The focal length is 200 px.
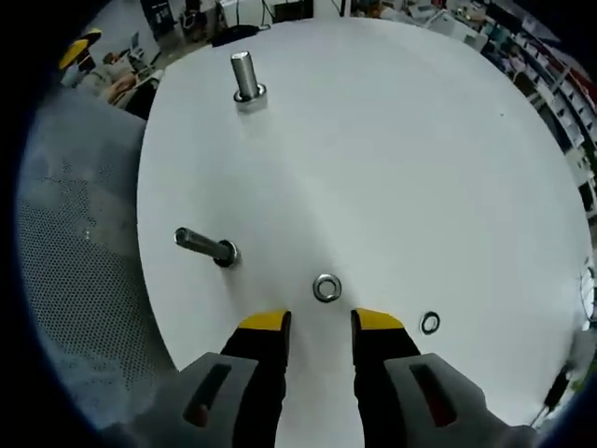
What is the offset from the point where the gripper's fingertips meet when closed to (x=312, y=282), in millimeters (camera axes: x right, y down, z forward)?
(-11, -15, 6)

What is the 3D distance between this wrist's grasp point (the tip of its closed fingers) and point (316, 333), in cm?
2.3

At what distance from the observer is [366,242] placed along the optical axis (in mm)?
142

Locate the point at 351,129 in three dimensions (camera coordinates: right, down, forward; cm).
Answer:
(3.8, -9.3, 17.5)

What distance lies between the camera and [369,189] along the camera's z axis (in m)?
0.155

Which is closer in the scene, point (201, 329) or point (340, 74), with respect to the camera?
point (201, 329)

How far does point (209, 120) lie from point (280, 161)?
0.115 m

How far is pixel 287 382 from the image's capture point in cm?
11.0

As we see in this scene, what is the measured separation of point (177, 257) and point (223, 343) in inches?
3.14

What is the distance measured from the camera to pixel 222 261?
0.129m

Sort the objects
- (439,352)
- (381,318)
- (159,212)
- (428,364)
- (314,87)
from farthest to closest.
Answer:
(314,87) → (159,212) → (439,352) → (381,318) → (428,364)

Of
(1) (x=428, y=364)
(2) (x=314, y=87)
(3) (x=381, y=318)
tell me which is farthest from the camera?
(2) (x=314, y=87)

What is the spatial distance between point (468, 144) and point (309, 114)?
0.671ft

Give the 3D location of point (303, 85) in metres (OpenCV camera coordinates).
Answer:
(-0.010, -0.170, 0.199)

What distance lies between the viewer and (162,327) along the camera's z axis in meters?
0.118

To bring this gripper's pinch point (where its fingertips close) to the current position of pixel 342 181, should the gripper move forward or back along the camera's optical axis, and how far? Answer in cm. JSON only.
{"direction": "forward", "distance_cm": 2.9}

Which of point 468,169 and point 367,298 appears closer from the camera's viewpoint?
point 367,298

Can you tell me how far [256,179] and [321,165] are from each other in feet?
0.184

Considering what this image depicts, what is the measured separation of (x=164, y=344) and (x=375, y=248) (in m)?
0.202

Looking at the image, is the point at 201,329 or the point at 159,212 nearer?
the point at 201,329

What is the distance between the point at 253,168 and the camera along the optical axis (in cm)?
16.1

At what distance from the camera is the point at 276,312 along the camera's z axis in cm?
10.1

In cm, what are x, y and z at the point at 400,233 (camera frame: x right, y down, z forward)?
(6.9, 0.8, 14.4)

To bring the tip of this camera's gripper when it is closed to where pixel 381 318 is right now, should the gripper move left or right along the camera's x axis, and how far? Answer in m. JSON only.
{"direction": "right", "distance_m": 0.025}

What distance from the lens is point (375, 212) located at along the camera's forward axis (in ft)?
0.489

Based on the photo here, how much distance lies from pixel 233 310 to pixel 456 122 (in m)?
0.331

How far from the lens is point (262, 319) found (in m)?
0.092
